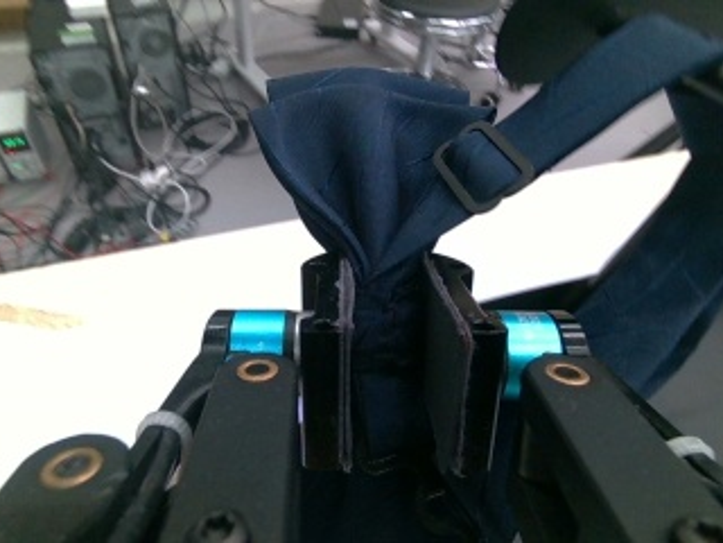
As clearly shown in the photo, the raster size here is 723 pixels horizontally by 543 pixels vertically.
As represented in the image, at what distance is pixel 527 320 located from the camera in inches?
3.34

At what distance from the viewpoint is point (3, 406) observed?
223 mm

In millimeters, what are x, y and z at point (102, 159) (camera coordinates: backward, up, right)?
(-1230, 290, -670)

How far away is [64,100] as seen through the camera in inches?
44.11

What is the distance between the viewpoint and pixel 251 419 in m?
0.060

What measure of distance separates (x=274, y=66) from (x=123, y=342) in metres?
1.766

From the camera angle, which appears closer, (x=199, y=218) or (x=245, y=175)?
(x=199, y=218)

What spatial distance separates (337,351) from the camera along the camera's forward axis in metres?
0.081

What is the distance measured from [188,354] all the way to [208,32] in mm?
1962

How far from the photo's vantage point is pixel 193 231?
3.964 feet

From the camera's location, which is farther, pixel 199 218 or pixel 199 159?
pixel 199 159

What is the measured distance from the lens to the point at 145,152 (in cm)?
133.7

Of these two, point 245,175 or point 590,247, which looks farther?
point 245,175

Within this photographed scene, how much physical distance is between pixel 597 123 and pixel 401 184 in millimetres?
34

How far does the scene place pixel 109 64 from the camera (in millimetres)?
1115

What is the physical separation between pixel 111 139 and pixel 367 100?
4.457 ft

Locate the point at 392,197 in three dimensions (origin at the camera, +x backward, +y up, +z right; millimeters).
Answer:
(-91, 14, 6)
